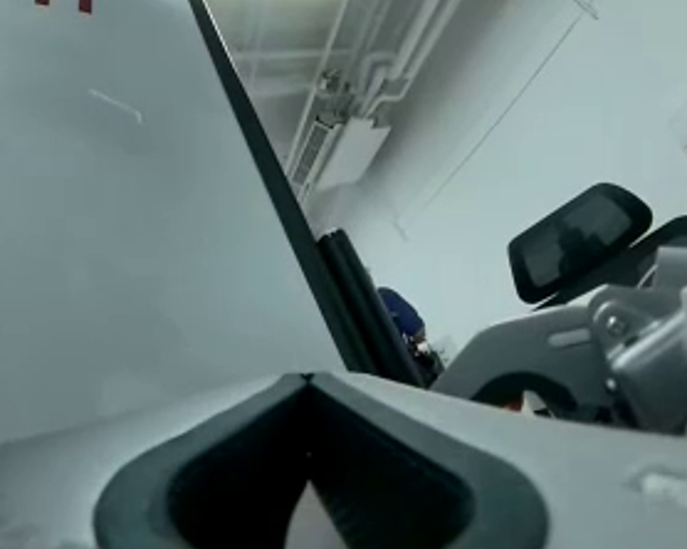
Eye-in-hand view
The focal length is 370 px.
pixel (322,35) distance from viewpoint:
2.67 meters
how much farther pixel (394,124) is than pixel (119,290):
3.22 meters
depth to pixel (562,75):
1.98 meters
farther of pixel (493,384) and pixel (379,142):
pixel (379,142)
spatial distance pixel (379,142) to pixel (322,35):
1.12 meters
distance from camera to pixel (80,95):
0.17 meters
